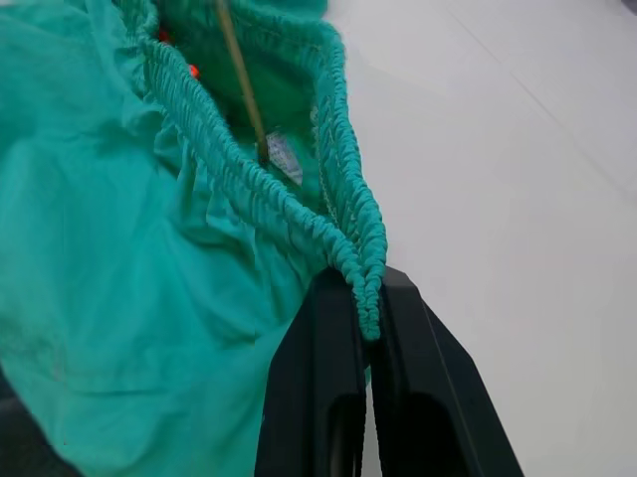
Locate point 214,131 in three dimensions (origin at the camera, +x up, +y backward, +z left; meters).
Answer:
(0.041, -0.149, 0.038)

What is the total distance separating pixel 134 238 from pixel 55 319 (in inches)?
1.86

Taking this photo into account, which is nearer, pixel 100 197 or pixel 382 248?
pixel 382 248

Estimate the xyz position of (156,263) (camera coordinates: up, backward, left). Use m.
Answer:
(-0.011, -0.180, 0.073)

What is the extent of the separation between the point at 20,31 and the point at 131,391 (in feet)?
0.673

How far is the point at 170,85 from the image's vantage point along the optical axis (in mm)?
183

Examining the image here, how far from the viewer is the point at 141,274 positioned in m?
0.177

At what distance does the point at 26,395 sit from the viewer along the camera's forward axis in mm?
152

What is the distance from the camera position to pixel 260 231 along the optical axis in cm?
13.8

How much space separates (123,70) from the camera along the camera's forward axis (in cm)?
20.4

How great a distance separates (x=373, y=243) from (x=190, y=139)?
12.8cm

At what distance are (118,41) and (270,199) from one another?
16.2 centimetres

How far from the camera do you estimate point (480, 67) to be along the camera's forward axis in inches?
13.33

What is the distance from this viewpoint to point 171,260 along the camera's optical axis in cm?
18.0

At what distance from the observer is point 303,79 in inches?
6.31

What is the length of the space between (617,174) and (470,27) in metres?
0.185

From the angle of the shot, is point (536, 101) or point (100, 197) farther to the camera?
point (536, 101)

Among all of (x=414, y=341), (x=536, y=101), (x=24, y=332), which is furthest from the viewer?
(x=536, y=101)

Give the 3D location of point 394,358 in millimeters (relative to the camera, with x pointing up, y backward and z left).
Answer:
(-20, -64, -13)

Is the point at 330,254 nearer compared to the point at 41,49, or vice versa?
the point at 330,254

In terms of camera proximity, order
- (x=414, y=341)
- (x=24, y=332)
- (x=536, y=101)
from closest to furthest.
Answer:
(x=414, y=341), (x=24, y=332), (x=536, y=101)

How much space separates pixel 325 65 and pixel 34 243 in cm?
14.7

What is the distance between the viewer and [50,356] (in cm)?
15.6
